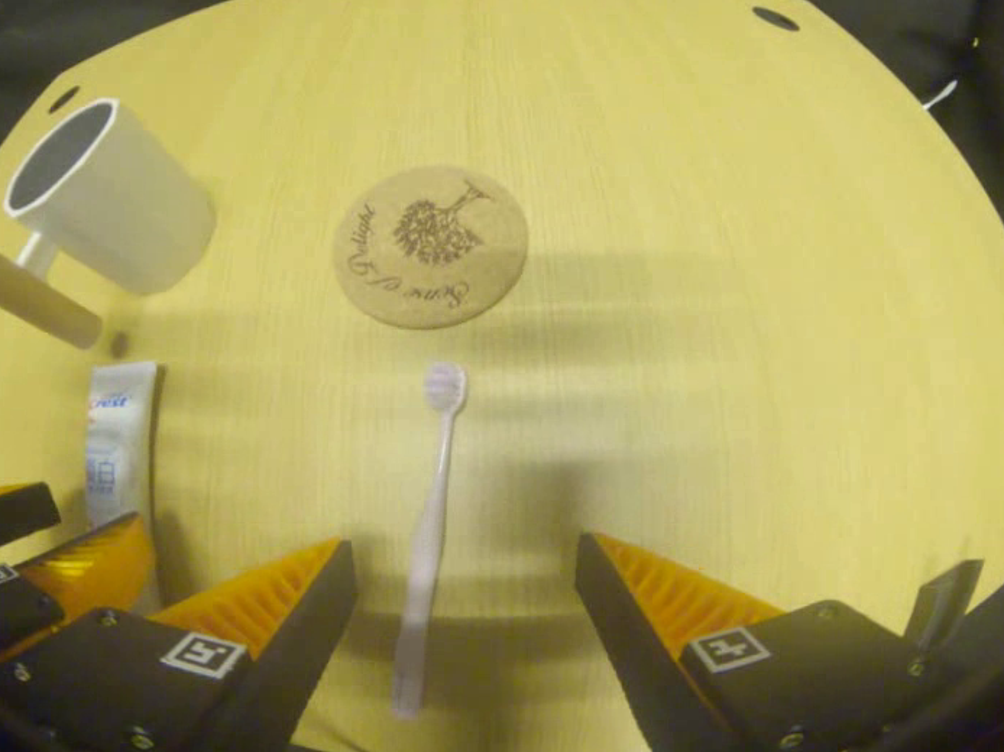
Judging from the image, how far is the toothbrush at pixel (x=444, y=386) from the white cup at pixel (x=110, y=206)?
A) 27 cm
B) 18 cm
C) 12 cm
D) 40 cm
Answer:
B)
Measure the width of the round cork coaster from the image.
A) 40 cm
B) 83 cm
C) 19 cm
D) 9 cm
Answer:
D)
Of the round cork coaster and the white cup, which lies nearer to the camera?
A) the white cup
B) the round cork coaster
Answer:
A)
